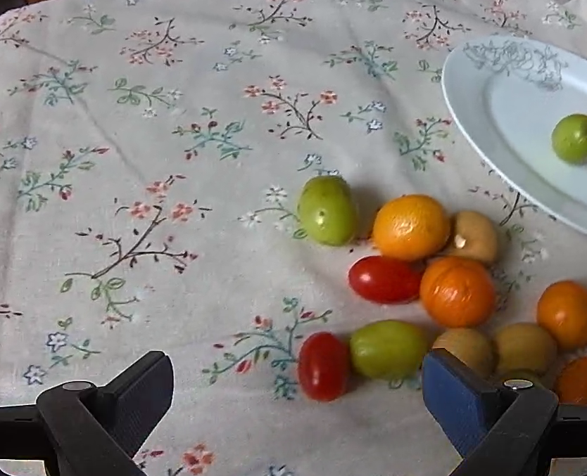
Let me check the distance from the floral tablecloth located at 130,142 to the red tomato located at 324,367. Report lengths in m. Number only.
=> 0.160
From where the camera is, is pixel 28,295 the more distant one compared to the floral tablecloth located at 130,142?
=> no
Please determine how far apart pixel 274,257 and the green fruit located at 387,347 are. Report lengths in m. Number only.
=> 0.069
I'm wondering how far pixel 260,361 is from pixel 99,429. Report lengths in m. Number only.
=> 0.120
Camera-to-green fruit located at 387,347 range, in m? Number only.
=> 0.192
